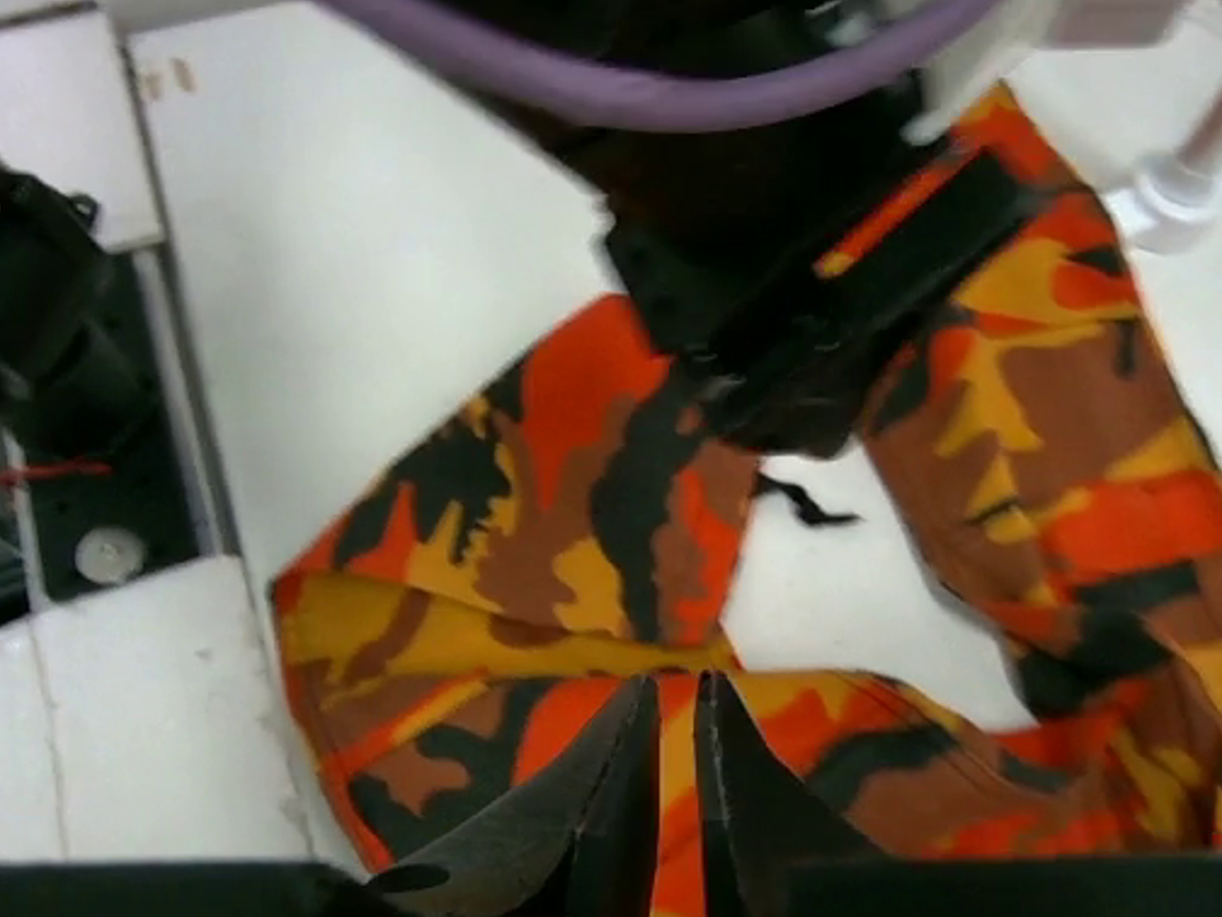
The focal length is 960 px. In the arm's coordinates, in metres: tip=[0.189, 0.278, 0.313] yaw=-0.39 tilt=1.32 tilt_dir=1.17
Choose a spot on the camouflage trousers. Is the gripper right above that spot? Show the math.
Camouflage trousers: pixel (544, 551)
Where the gripper would land: (668, 894)
Offset right in the picture ≈ -0.062 m
Offset up in the picture ≈ 0.165 m
Picture right, in the arm's axes = (cos(yaw), sin(yaw)) = (cos(-0.39), sin(-0.39)) = (0.925, -0.380)
Picture up, in the arm's axes = (-sin(yaw), cos(yaw)) = (0.380, 0.925)
Move = offset right * picture right + offset up * picture up = -0.062 * (0.925, -0.380) + 0.165 * (0.380, 0.925) = (0.005, 0.176) m
Target = tip + move = (0.189, 0.278) + (0.005, 0.176) = (0.194, 0.454) m
Distance to move = sqrt(0.005^2 + 0.176^2) = 0.176 m
Lined up (within 0.02 m)? 0.176 >= 0.02, so no
